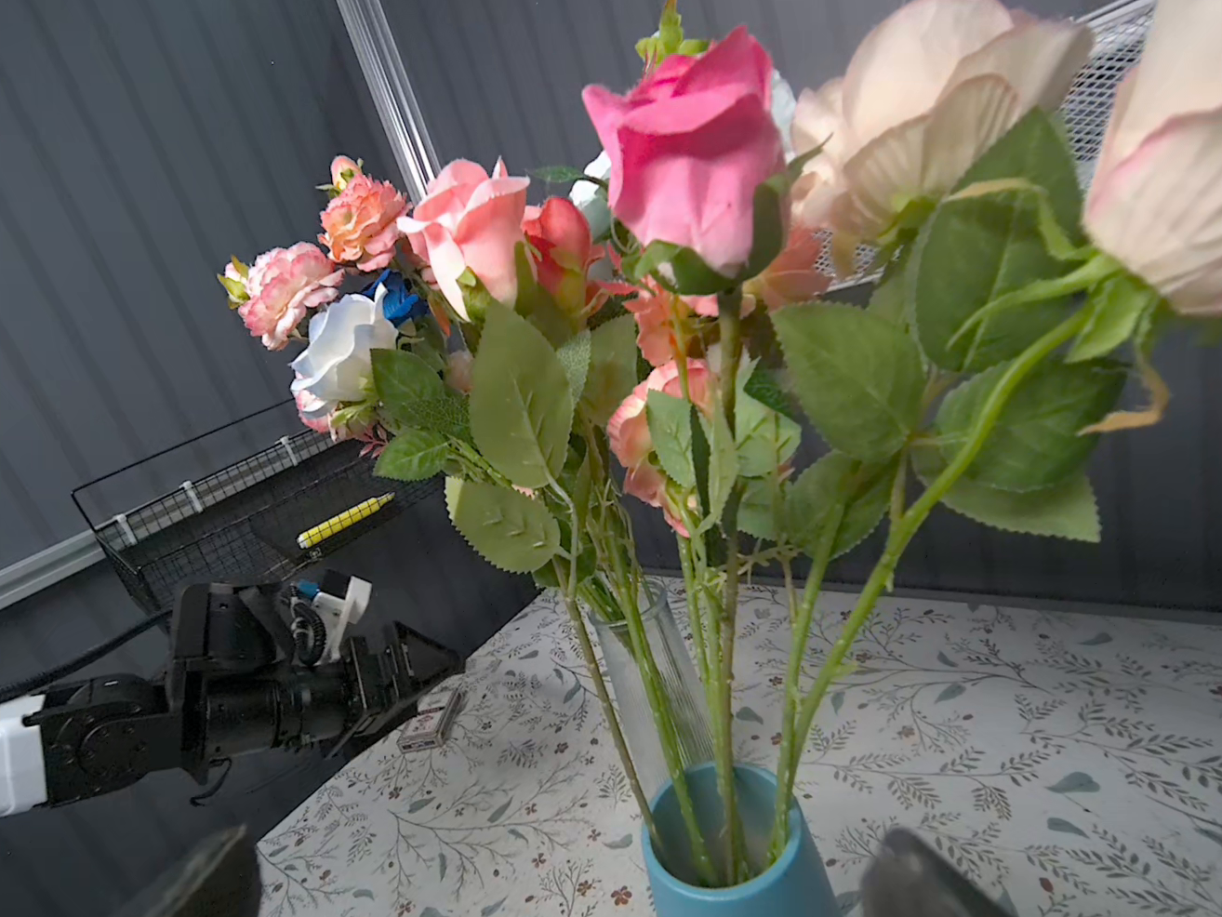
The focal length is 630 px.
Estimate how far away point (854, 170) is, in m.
0.194
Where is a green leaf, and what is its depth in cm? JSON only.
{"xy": [853, 356], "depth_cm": 17.1}
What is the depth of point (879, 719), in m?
0.571
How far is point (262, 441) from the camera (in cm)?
80.3
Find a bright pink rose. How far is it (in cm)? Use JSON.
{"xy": [692, 139], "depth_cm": 15.9}
